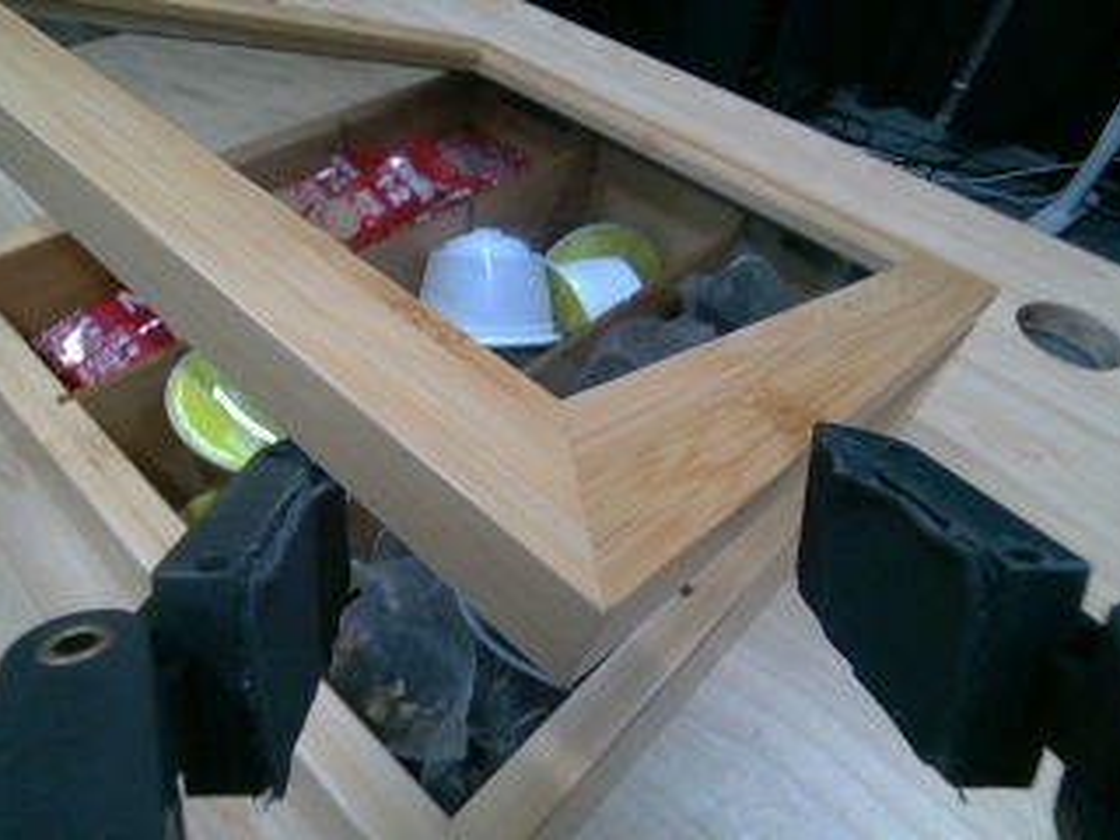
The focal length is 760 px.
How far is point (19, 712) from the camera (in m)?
0.054
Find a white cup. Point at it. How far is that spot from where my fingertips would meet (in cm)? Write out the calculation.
Where the fingertips would meet: pixel (570, 464), depth ≈ 11.2 cm
White cup: pixel (488, 295), depth ≈ 23.7 cm
Forward = object depth - fingertip depth = 23.7 - 11.2 = 12.5 cm
Right of the fingertips ≈ -1.5 cm
Down from the fingertips ≈ -4.5 cm
Straight-line distance = sqrt(forward^2 + right^2 + down^2) = sqrt(12.5^2 + (-1.5)^2 + (-4.5)^2) = 13.4 cm
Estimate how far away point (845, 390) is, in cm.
13.9
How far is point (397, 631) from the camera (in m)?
0.173
